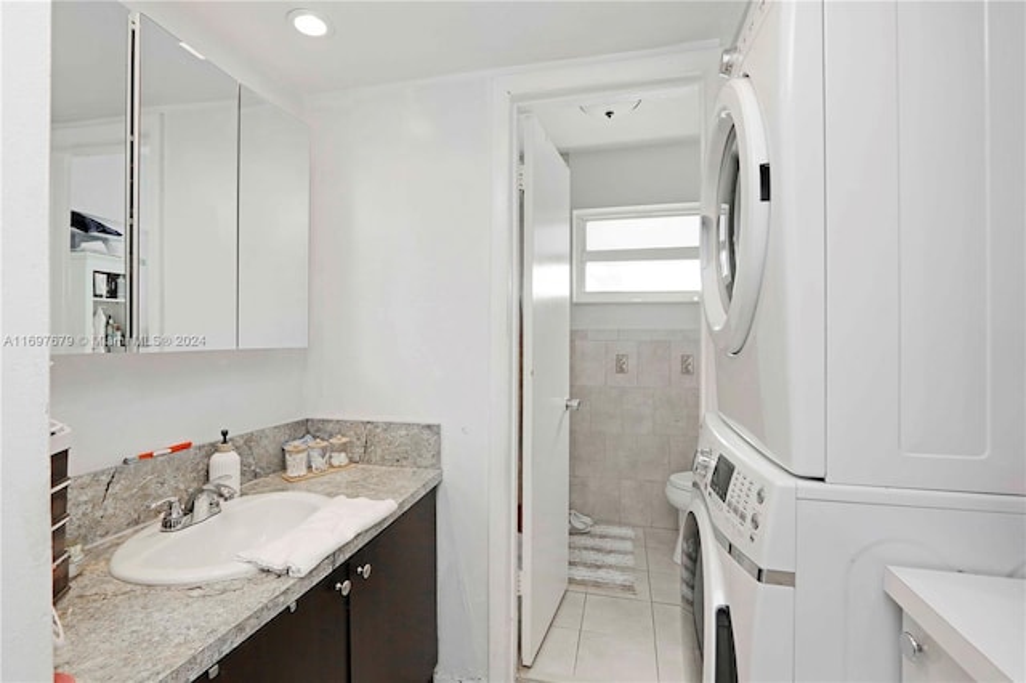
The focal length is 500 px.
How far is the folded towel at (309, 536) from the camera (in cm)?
122.1
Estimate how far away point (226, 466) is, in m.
1.559
